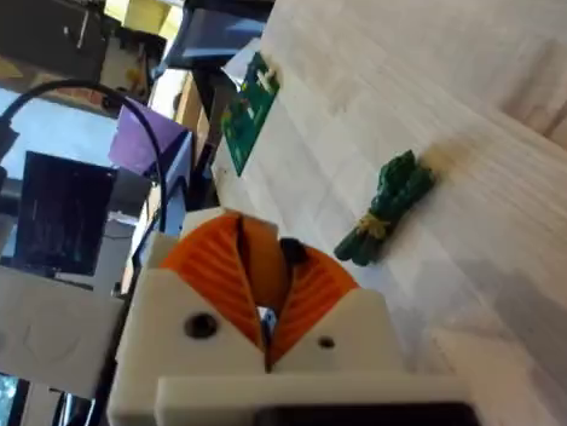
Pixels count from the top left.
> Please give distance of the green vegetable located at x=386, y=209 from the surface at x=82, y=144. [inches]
133.7 in
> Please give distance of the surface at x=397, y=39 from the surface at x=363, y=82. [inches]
2.0 in
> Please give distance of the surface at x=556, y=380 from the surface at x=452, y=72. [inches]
8.5 in
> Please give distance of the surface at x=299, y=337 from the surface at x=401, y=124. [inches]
10.6 in
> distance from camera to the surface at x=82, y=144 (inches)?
129.5 in
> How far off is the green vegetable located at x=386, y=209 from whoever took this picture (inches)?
13.5 in
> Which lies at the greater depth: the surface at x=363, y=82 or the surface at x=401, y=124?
the surface at x=363, y=82
